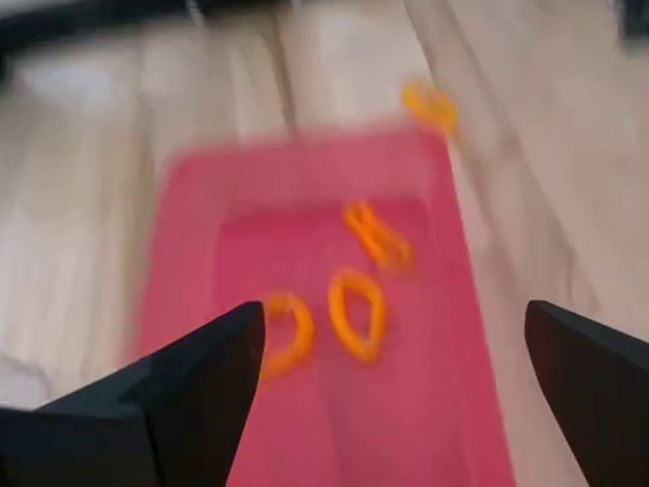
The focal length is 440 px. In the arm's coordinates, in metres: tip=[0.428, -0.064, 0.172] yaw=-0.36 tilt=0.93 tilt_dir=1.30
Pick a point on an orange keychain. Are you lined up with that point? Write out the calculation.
Orange keychain: pixel (348, 279)
Going straight down, the gripper lands at: (413, 444)
Offset right in the image: about -0.039 m
Offset up in the image: about 0.105 m
Image right, in the arm's axes = (cos(yaw), sin(yaw)) = (cos(-0.36), sin(-0.36)) = (0.936, -0.352)
Image up, in the arm's axes = (-sin(yaw), cos(yaw)) = (0.352, 0.936)
Move = offset right * image right + offset up * image up = -0.039 * (0.936, -0.352) + 0.105 * (0.352, 0.936) = (0.000, 0.112) m
New position = tip + move = (0.428, -0.064) + (0.000, 0.112) = (0.428, 0.048) m
Distance to move = sqrt(0.000^2 + 0.112^2) = 0.112 m
Lined up (within 0.02 m)? 0.112 >= 0.02, so no
